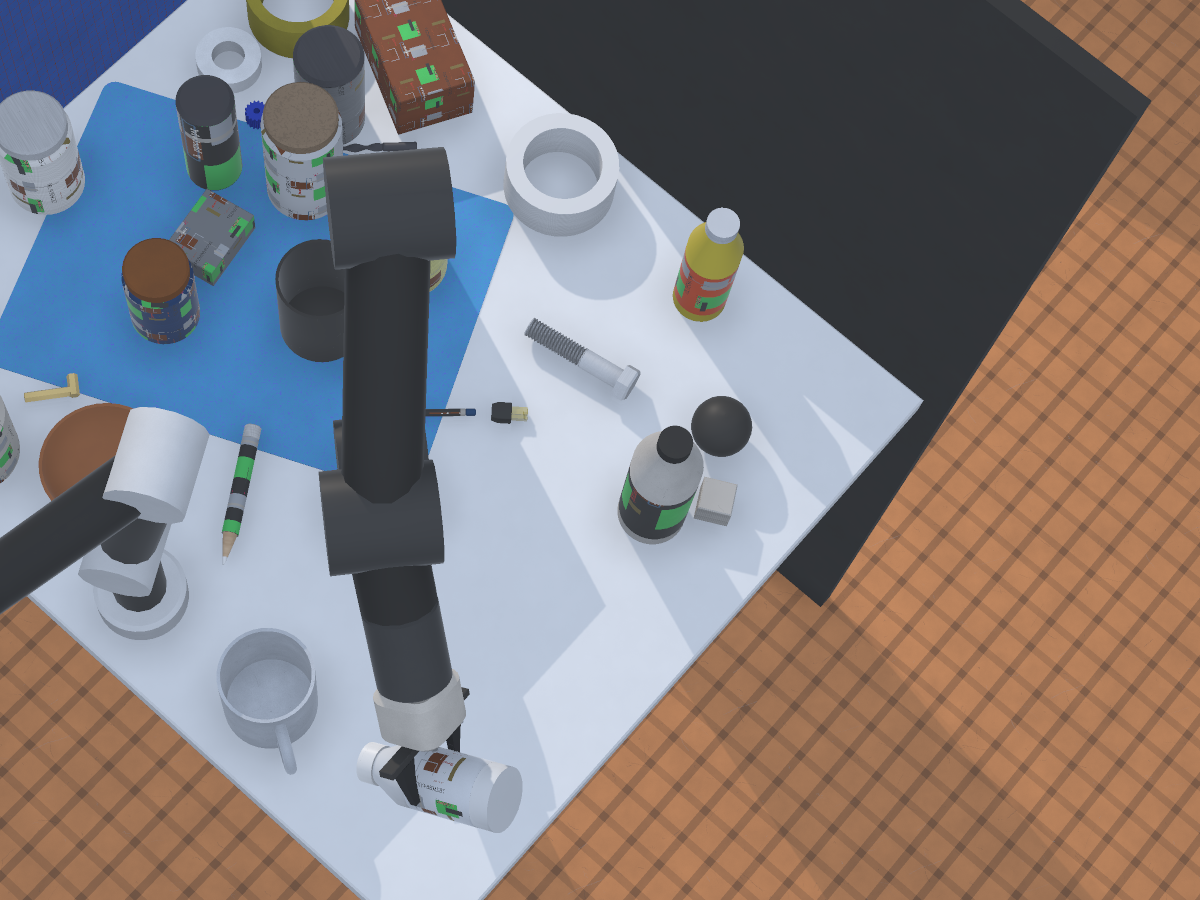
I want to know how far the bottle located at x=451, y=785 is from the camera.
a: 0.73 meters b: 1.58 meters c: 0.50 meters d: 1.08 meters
b
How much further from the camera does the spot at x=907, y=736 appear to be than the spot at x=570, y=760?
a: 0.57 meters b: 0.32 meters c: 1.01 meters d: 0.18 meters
c
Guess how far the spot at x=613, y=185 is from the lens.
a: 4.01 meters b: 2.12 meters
b
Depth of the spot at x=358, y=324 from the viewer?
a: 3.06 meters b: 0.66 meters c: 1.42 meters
c
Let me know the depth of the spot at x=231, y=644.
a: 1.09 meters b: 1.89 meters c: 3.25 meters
b
